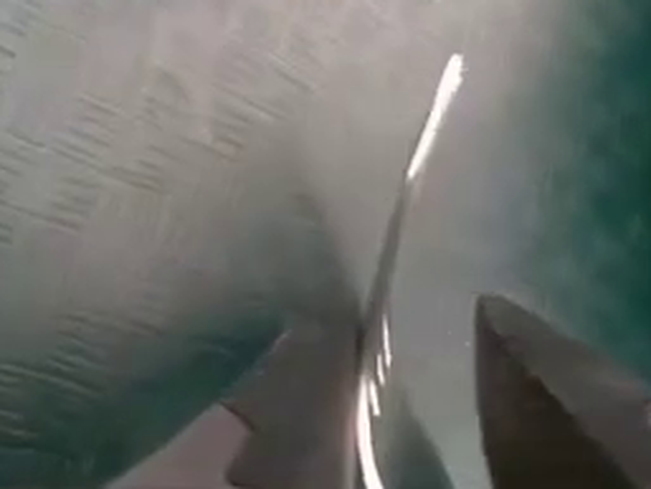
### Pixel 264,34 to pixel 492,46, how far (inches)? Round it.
~2 inches

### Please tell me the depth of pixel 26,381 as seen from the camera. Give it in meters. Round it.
~0.09 meters

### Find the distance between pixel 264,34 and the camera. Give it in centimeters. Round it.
~11 centimeters

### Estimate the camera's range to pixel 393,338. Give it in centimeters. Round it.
~12 centimeters

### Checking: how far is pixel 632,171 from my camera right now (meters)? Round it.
~0.16 meters

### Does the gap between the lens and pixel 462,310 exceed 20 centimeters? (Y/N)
N

